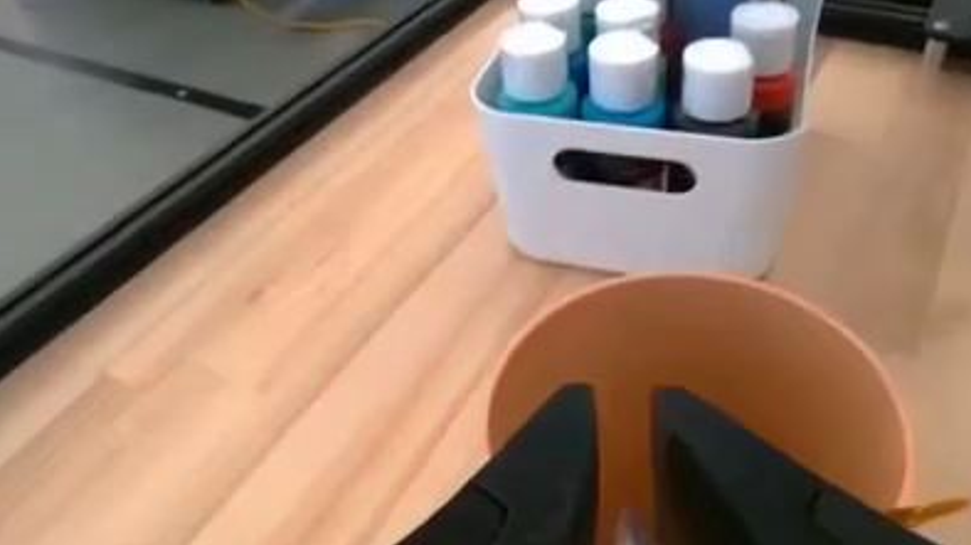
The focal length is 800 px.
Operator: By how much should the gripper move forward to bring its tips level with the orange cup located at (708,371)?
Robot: 62 mm
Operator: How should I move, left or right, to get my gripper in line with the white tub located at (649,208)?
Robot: right
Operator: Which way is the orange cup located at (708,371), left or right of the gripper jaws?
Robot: right
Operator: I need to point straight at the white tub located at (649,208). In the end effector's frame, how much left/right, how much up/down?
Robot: right by 28 mm; down by 25 mm
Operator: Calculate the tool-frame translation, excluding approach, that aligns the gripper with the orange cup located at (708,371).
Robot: right by 24 mm; down by 21 mm
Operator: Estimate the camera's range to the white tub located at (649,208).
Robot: 326 mm
